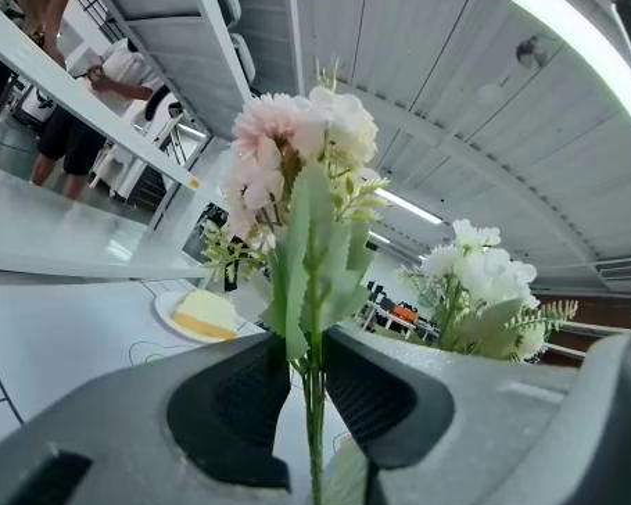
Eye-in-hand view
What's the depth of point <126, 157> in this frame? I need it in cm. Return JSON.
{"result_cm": 240.0}
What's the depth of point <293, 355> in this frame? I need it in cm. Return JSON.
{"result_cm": 9.4}
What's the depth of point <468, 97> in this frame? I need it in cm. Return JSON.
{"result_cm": 139.2}
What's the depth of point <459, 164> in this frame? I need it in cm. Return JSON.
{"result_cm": 224.8}
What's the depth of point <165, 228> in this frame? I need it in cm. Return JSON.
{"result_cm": 134.5}
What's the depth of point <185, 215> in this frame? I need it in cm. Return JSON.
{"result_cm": 138.6}
